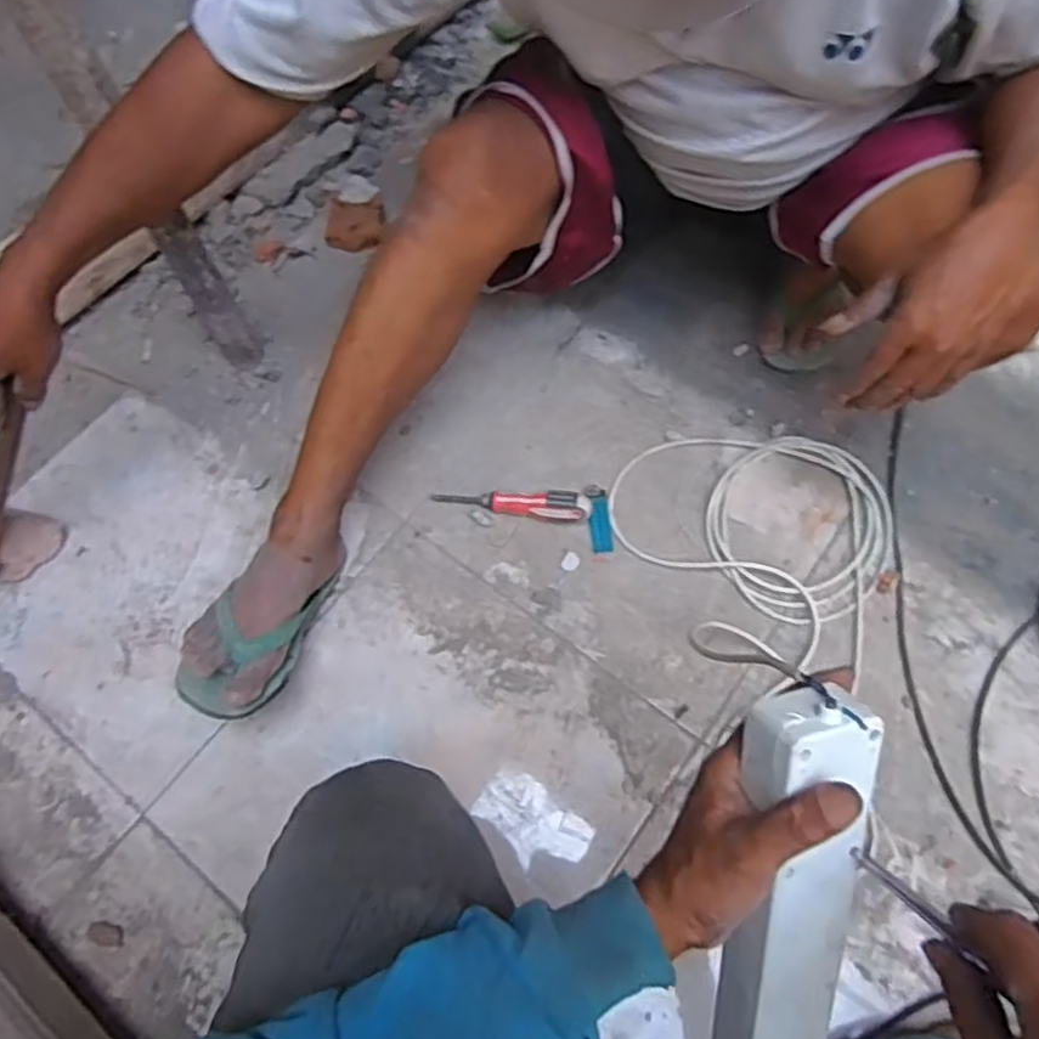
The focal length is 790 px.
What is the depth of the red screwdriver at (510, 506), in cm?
89.5
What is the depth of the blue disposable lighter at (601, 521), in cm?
89.6
